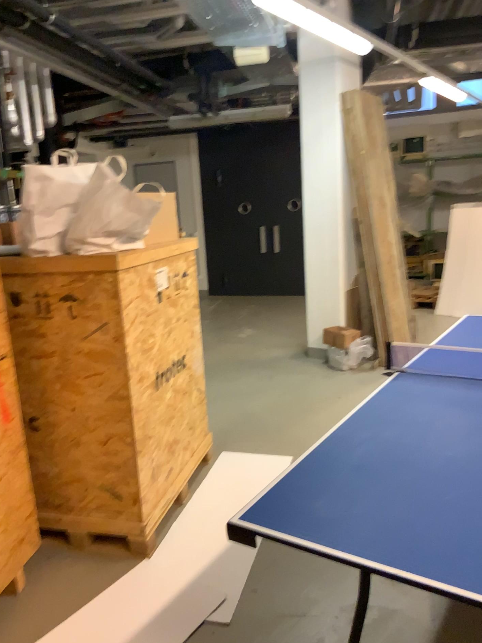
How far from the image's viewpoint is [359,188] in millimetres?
4832

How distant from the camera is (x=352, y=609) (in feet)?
6.80

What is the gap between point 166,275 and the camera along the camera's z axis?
9.26 feet

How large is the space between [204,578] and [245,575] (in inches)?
6.8

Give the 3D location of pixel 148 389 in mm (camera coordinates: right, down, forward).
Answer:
(-439, 324, 2577)

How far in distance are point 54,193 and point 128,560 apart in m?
1.64

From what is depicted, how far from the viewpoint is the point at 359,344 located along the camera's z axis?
4.94 m

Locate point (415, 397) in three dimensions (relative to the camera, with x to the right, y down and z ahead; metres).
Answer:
(0.70, 0.30, 2.18)

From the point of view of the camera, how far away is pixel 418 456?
1678 millimetres

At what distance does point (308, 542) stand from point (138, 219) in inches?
57.1

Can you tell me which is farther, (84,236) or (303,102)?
(303,102)

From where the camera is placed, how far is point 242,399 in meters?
4.43

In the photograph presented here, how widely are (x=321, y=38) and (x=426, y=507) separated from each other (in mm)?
3326

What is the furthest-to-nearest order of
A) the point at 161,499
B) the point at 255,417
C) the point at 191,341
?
the point at 255,417
the point at 191,341
the point at 161,499

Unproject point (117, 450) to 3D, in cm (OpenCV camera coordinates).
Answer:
(-54, 57, 240)

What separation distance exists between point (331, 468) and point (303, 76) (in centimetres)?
424

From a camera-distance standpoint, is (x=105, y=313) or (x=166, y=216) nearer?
(x=105, y=313)

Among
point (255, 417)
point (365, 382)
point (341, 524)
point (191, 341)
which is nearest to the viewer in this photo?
point (341, 524)

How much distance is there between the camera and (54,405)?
7.93 ft

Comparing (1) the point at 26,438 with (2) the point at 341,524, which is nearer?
(2) the point at 341,524

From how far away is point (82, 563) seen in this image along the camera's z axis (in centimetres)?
248

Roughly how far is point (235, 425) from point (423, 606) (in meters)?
2.03

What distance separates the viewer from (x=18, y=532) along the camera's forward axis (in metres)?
2.36
